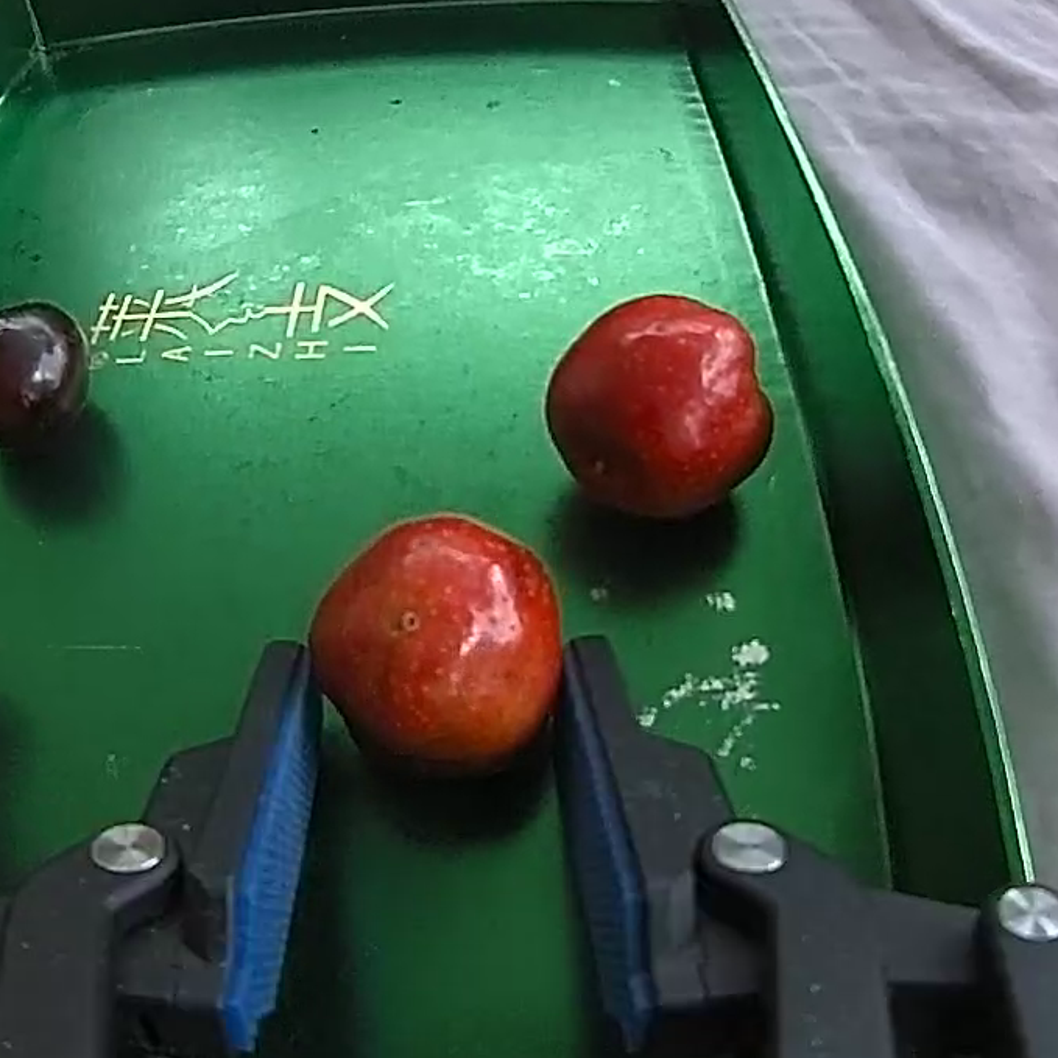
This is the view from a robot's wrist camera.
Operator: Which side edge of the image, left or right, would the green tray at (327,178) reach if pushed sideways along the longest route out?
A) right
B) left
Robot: A) right
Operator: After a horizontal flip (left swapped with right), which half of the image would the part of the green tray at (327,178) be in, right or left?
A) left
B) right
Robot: B) right
